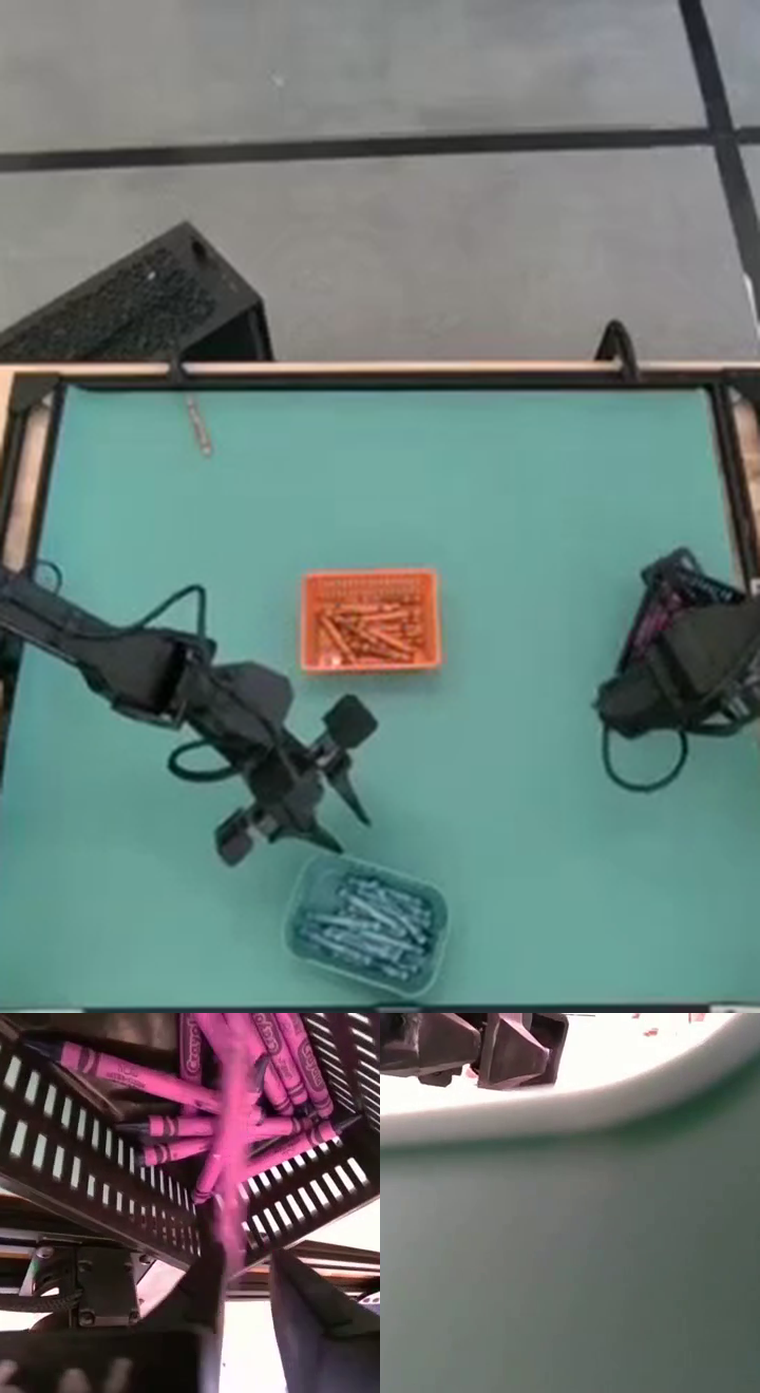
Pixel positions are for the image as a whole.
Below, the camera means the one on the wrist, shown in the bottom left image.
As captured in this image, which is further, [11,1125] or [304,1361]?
[11,1125]

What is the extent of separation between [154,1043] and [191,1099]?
2.7 cm

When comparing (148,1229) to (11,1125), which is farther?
(148,1229)

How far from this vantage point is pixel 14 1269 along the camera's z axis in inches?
7.17

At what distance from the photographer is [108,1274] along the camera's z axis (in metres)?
0.17

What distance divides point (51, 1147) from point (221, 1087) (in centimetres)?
7.6

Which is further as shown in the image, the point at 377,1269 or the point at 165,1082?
the point at 377,1269

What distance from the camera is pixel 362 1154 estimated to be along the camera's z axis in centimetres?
16.6

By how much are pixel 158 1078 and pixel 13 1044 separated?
52 millimetres

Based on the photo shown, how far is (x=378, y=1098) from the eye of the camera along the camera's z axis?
13.1 centimetres

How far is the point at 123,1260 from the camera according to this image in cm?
18.1

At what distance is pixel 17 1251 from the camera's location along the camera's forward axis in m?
0.18

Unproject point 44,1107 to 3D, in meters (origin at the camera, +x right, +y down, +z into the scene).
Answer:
(-0.053, -0.035, 0.129)

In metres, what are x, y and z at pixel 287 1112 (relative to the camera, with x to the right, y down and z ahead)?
(0.050, -0.046, 0.171)

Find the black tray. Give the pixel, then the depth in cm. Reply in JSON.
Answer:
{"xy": [192, 1141], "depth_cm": 16.9}

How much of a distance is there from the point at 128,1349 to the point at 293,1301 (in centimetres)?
5.1

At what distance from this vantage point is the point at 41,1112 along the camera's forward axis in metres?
0.13

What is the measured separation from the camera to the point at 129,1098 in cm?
15.1
